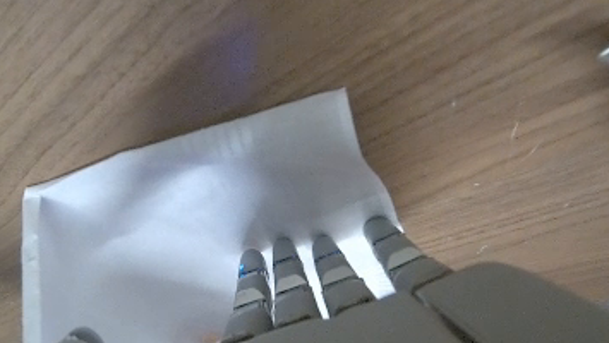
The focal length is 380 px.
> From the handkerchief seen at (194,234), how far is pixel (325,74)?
~8 cm
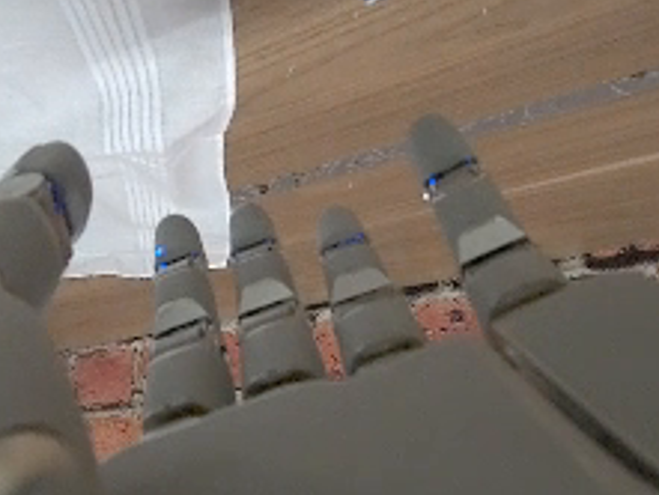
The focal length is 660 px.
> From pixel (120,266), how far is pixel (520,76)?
~31 cm
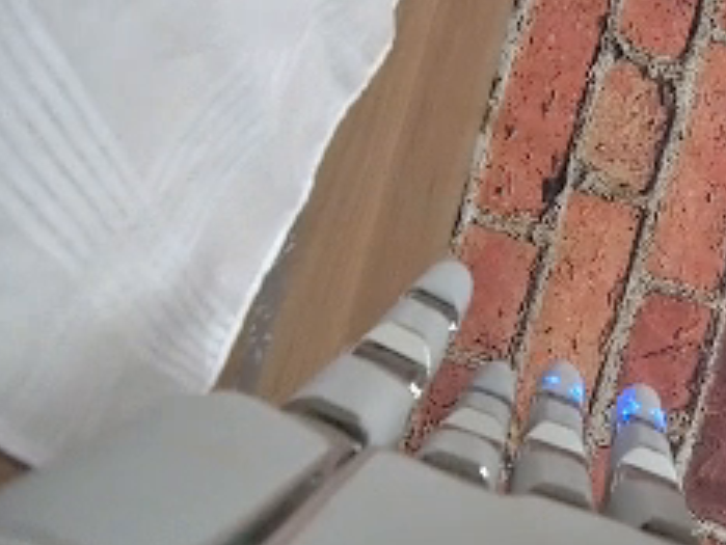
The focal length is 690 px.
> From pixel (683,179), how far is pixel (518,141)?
~13 cm
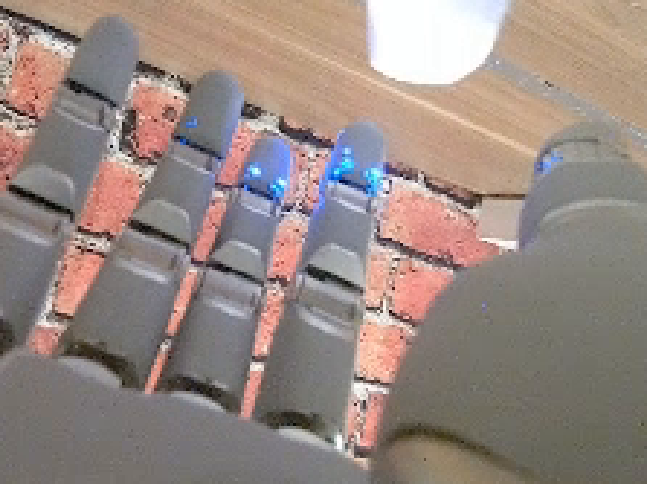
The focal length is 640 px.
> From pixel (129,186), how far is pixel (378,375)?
~33 cm
